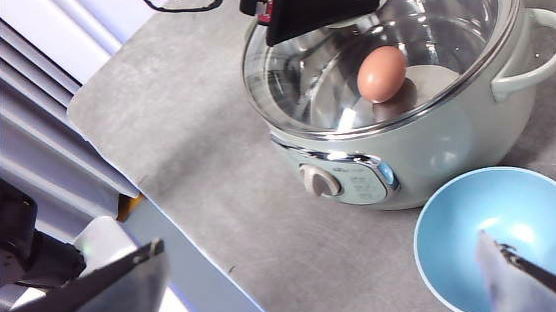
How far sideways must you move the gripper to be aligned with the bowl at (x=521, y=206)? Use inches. 6.1 in right
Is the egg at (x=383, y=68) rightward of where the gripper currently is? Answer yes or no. yes
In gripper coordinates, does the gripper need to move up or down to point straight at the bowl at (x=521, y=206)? down
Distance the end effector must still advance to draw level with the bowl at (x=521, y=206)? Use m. ~0.208 m
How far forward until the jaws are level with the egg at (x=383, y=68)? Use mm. ~302 mm
